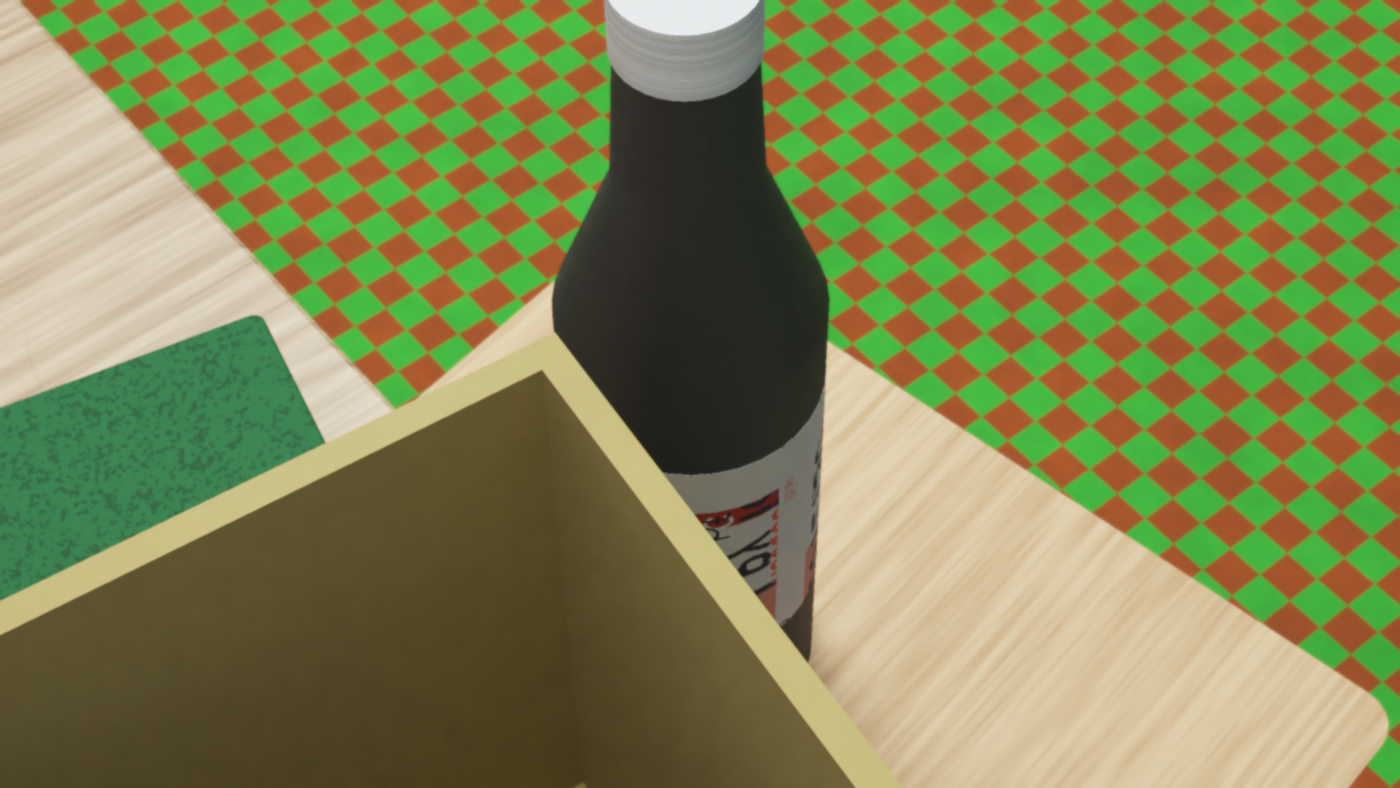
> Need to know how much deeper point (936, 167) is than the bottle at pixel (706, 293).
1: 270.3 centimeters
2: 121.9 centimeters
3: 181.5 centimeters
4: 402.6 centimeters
2
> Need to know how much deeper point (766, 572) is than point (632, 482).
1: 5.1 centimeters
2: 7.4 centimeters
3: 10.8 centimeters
3
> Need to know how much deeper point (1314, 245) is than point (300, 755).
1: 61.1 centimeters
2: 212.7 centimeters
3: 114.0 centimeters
3
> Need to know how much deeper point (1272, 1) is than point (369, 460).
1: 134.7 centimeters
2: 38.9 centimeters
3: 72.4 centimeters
1
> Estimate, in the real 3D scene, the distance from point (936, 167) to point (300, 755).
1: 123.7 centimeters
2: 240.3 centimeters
1
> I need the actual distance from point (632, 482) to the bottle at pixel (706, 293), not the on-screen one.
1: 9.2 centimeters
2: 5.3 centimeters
2
